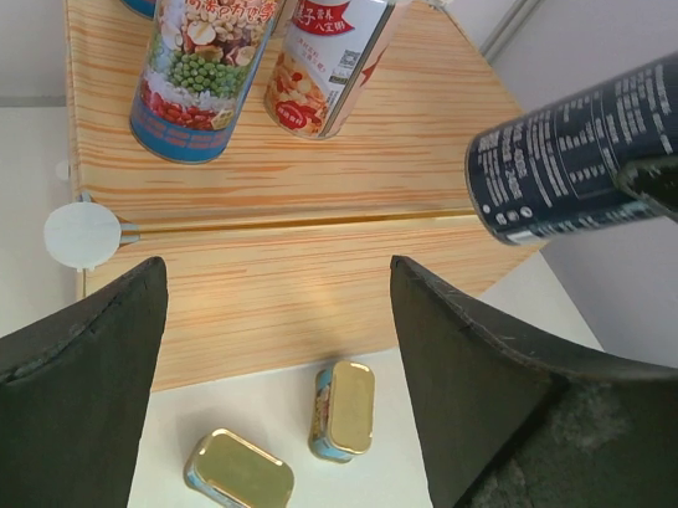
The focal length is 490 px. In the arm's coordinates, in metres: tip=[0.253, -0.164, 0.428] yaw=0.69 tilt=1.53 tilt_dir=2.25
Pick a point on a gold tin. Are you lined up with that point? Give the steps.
Gold tin: pixel (345, 384)
Spot straight below the gripper: (148, 481)
Gap right in the picture ≈ 0.192 m
Gap up in the picture ≈ 0.097 m
Picture right, in the arm's axes = (cos(yaw), sin(yaw)) = (cos(0.69), sin(0.69)) = (0.771, 0.637)
Picture up, in the arm's axes = (-sin(yaw), cos(yaw)) = (-0.637, 0.771)
Move = gap right * picture right + gap up * picture up = 0.192 * (0.771, 0.637) + 0.097 * (-0.637, 0.771) = (0.086, 0.197) m
New position = tip + move = (0.253, -0.164) + (0.086, 0.197) = (0.339, 0.033) m
Length of the move = sqrt(0.086^2 + 0.197^2) = 0.215 m
Lined up (within 0.02 m)? 0.215 >= 0.02, so no
